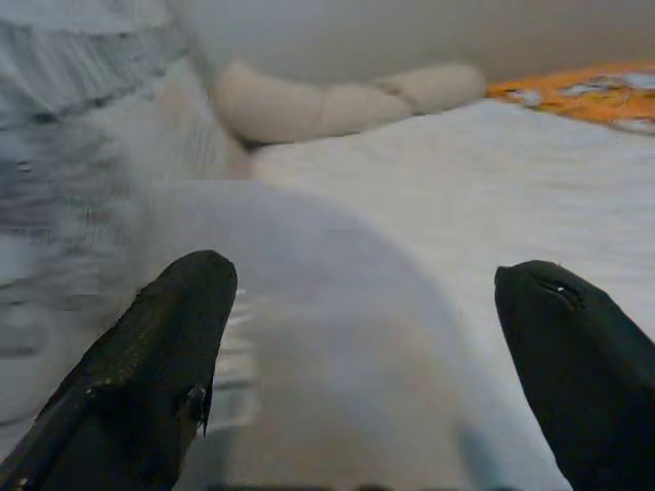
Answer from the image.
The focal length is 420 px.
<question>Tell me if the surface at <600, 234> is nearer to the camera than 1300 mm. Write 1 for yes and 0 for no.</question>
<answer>1</answer>
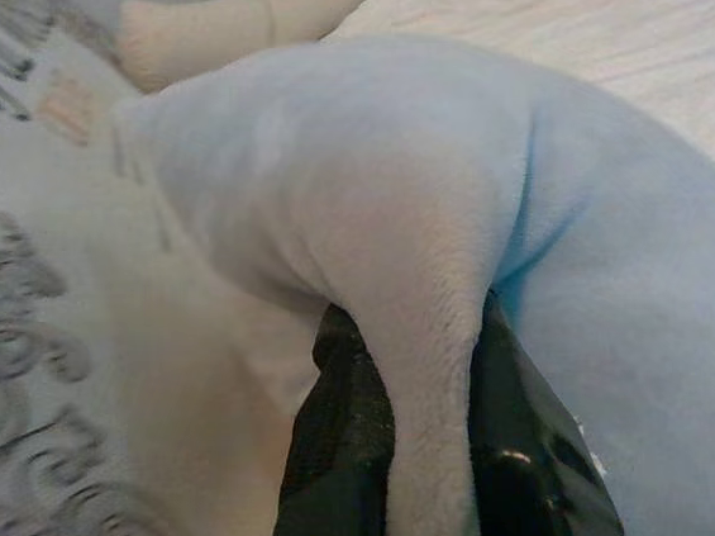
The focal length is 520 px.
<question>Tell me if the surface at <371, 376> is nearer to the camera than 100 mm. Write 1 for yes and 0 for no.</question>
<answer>1</answer>
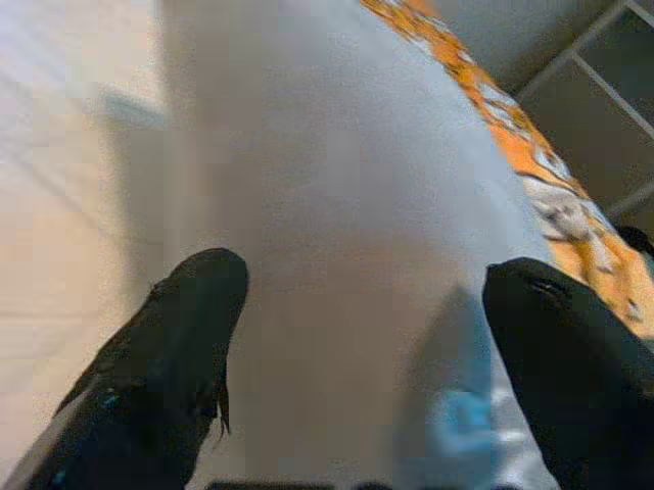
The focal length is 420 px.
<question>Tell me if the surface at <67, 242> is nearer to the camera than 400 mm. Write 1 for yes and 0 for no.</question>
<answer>1</answer>
